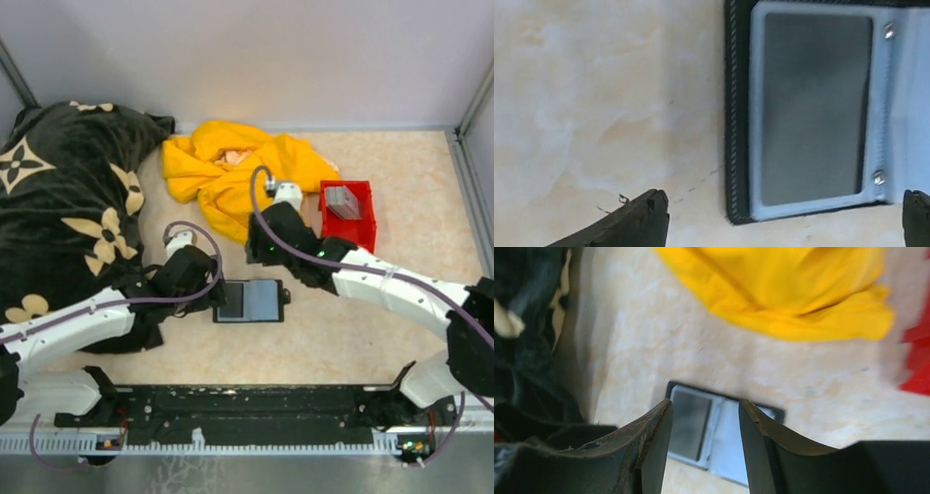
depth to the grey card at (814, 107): 0.201 metres.
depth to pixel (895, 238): 0.236 metres.
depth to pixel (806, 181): 0.208 metres.
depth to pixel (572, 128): 0.193 metres.
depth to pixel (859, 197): 0.216 metres.
